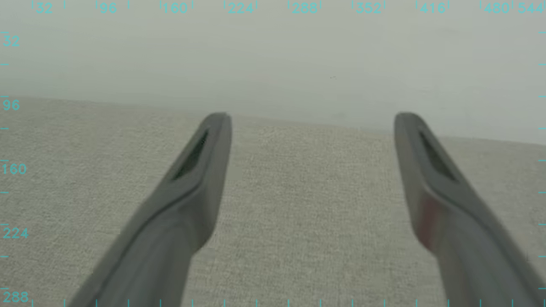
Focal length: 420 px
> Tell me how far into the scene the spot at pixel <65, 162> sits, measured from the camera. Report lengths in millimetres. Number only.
403
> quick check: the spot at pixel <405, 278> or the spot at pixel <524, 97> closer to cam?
spot at pixel <405, 278>
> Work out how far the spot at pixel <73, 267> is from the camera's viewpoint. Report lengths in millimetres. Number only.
303
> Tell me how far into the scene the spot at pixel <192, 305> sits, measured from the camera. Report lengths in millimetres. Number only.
276
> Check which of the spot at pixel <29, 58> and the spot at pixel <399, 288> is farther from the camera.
spot at pixel <29, 58>
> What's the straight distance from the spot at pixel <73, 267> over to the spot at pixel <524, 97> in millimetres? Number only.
610
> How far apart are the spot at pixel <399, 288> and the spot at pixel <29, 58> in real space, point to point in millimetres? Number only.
724
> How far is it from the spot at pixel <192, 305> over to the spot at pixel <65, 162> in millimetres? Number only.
210
